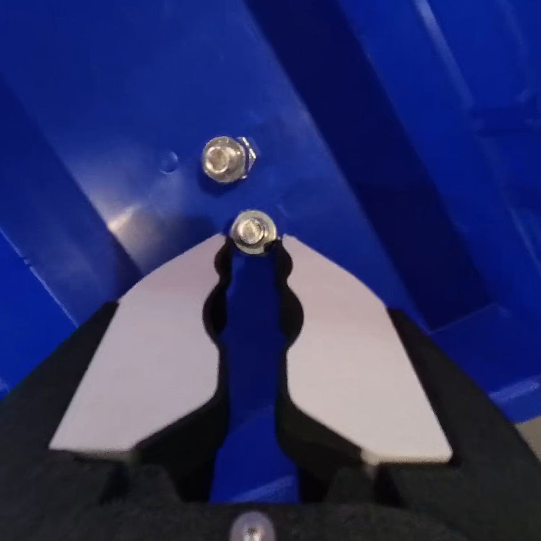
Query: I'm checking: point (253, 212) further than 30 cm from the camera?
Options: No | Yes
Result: No
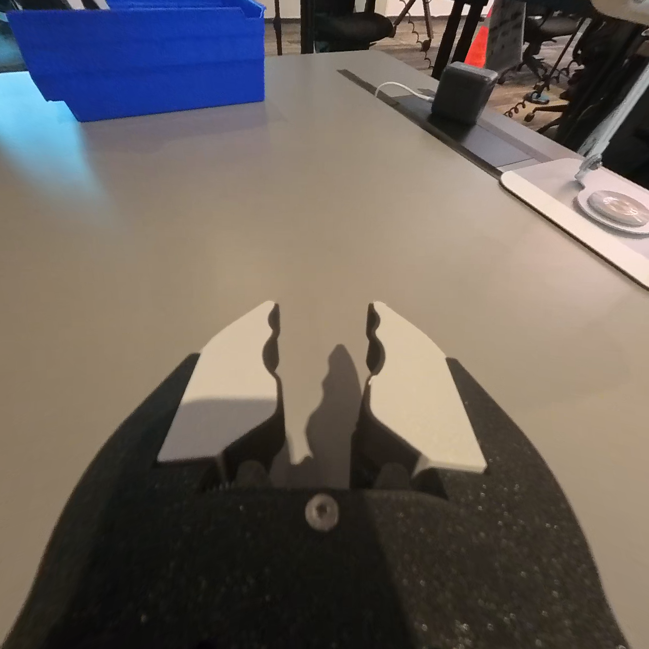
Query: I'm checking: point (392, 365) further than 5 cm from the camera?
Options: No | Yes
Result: Yes
